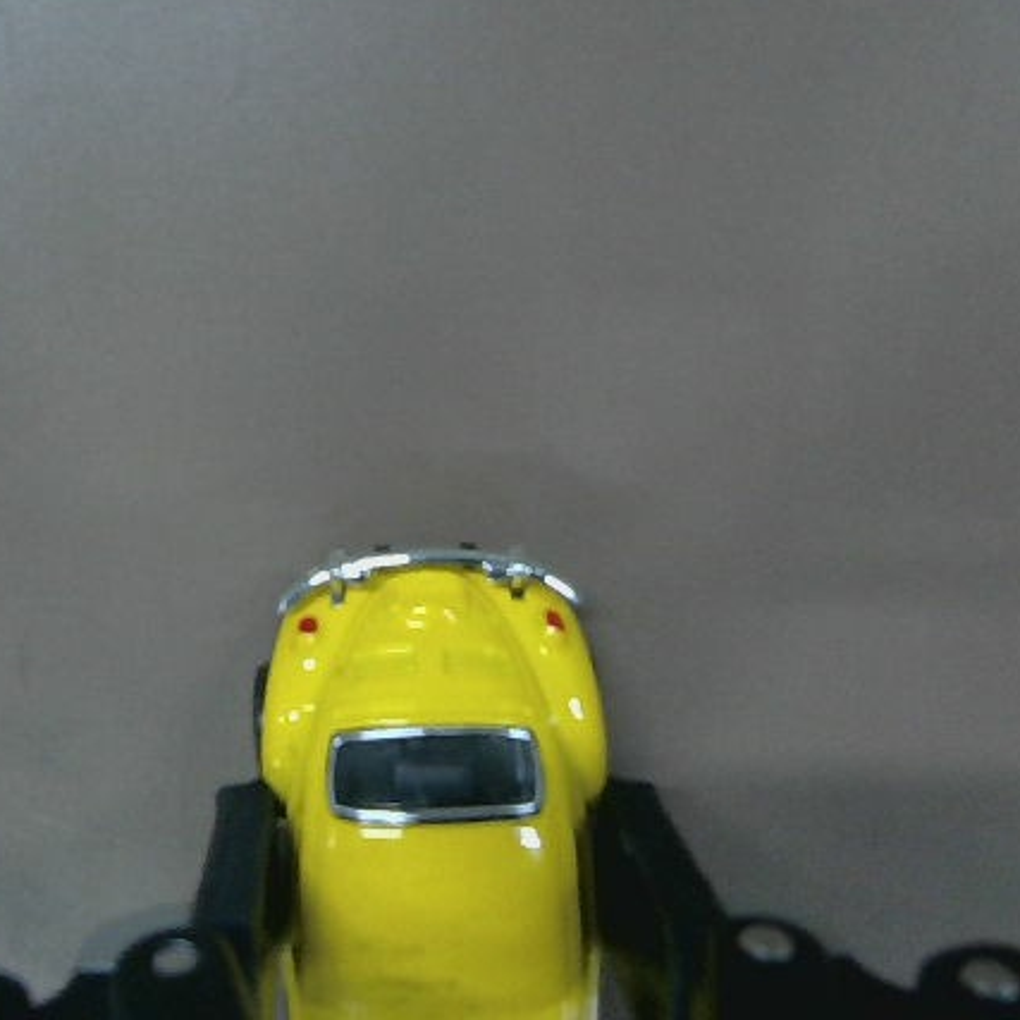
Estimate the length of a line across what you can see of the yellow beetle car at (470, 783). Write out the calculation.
Real span ≈ 4.4 cm
Edge pixels: (266, 783), (603, 783)
Apparent span = 603 - 266 = 337 px
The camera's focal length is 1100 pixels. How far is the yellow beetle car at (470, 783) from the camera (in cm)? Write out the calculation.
Depth = focal length × real span / apparent span = 1100 × 4.4 / 337 = 14.4 cm
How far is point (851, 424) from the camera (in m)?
0.158
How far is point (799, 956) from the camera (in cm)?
10.9
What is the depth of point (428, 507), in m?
0.162
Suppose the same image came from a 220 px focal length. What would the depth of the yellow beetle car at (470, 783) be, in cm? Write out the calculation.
Depth = focal length × real span / apparent span = 220 × 4.4 / 337 = 2.9 cm
